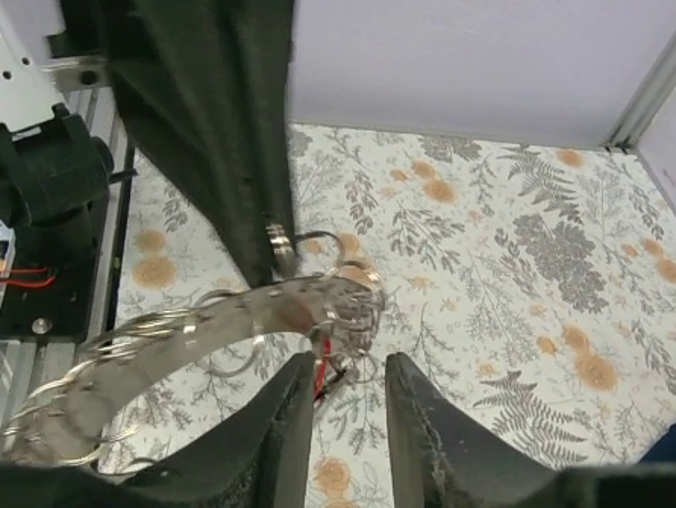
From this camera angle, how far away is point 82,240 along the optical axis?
1.757 ft

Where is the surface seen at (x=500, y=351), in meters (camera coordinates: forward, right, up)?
(0.584, 0.163, -0.097)

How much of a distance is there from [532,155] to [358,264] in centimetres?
39.9

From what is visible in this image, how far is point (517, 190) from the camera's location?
2.509 feet

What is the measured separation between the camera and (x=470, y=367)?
564 millimetres

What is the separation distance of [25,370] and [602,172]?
0.750 metres

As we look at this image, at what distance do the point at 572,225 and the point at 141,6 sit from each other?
688 mm

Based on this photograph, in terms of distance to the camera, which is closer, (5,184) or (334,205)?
(5,184)

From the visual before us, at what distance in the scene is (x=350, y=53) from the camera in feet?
2.558

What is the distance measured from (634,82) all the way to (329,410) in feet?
2.246

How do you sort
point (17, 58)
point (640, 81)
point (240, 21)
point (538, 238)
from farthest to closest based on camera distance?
point (640, 81), point (538, 238), point (17, 58), point (240, 21)

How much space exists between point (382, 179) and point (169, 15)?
59.2cm

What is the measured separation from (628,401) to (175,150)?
54.7 cm

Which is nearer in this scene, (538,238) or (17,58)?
(17,58)

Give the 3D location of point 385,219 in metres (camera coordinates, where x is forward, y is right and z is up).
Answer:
(0.681, 0.055, 0.039)

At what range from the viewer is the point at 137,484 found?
0.069m

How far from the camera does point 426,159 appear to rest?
0.770 meters

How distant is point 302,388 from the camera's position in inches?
4.56

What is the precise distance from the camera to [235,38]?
0.151m

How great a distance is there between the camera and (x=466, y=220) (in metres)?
0.706

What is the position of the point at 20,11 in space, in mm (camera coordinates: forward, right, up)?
(694, -360, 274)

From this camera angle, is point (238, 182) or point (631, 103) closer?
point (238, 182)

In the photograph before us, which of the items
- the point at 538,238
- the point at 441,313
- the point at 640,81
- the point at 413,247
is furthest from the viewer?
the point at 640,81
